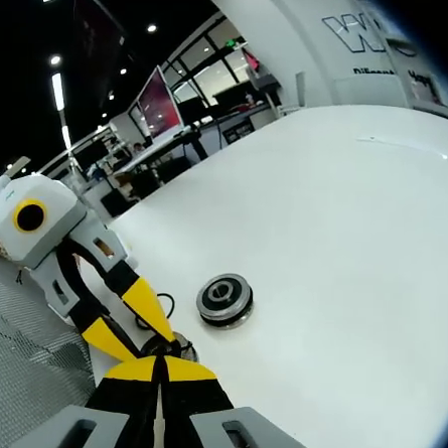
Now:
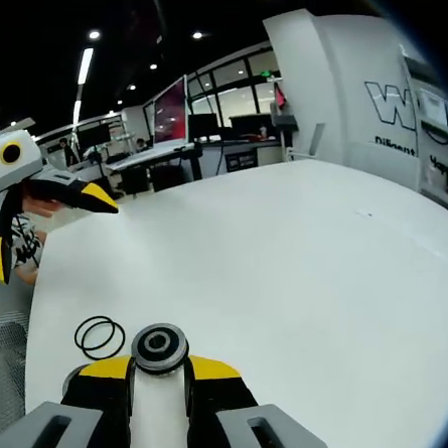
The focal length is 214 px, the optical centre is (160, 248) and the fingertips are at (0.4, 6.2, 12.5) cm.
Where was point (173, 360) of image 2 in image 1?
[239, 305]
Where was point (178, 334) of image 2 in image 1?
[240, 281]
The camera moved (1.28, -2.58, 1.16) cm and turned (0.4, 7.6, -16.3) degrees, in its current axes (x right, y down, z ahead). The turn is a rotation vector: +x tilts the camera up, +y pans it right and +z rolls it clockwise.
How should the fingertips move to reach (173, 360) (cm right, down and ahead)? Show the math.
Same point in image 1: (239, 305)
Lens distortion: too large to triangulate
Depth by eye ≈ 13.2 cm
Right of the camera ≈ 0.9 cm
Down from the camera ≈ 7.7 cm
Offset = (right, down, depth) − fingertips = (0.9, 7.7, 13.2) − (0.4, 6.2, 12.5) = (0.5, 1.5, 0.7) cm
Between the fingers? maybe
